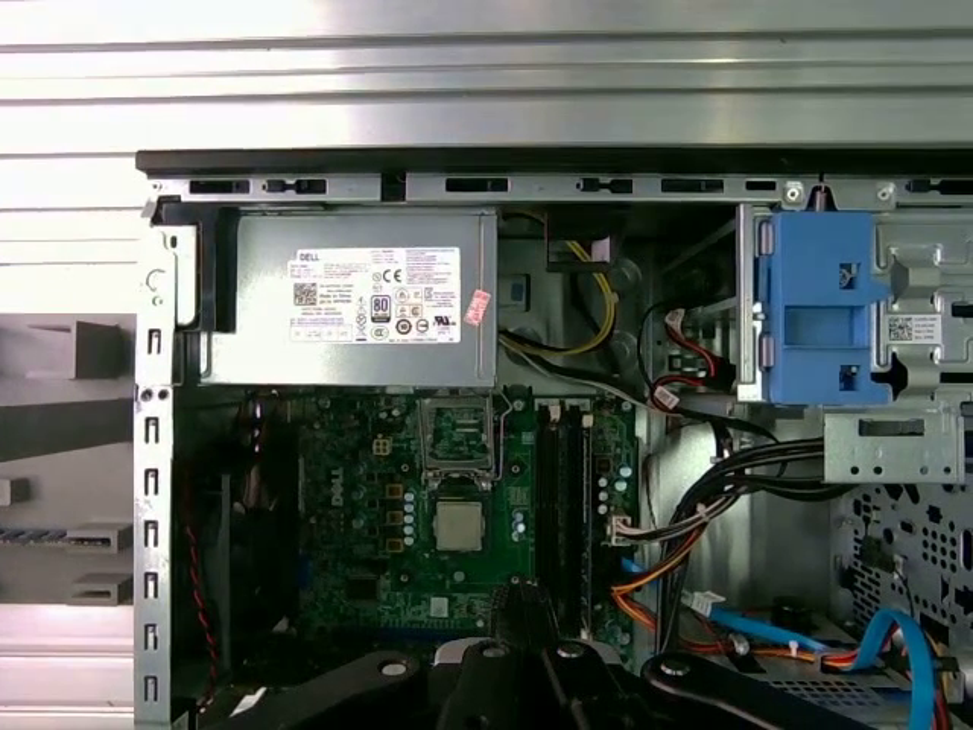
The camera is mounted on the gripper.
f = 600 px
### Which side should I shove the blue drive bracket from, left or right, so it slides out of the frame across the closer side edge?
Left

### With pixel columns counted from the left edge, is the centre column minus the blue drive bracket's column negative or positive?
Negative

